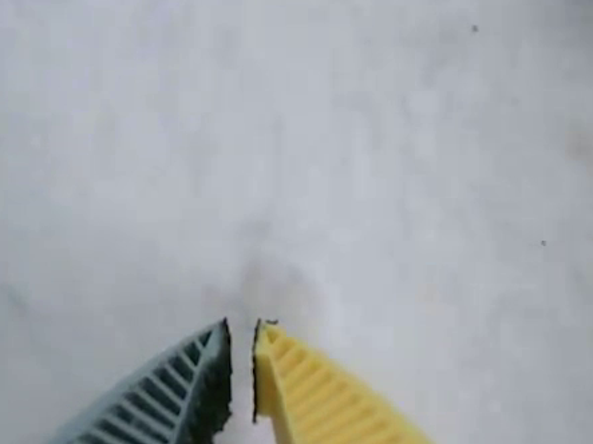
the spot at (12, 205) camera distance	179 mm
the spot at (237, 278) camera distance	177 mm
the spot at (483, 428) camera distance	167 mm
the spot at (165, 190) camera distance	179 mm
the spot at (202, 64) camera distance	182 mm
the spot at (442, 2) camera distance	190 mm
